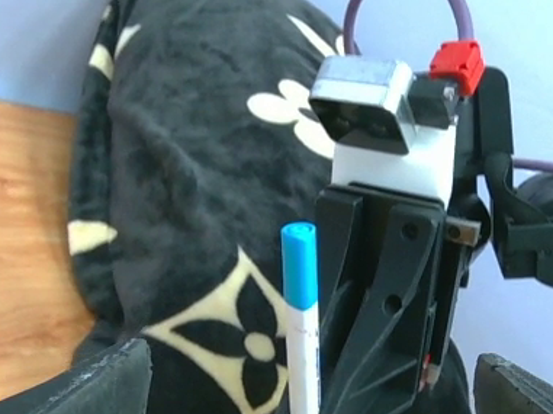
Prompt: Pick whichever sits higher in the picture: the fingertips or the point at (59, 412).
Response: the fingertips

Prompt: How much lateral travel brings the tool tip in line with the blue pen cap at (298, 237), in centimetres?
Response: 0.5 to the left

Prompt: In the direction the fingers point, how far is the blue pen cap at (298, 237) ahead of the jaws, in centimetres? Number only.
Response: 5.8

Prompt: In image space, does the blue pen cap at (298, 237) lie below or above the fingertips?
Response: above

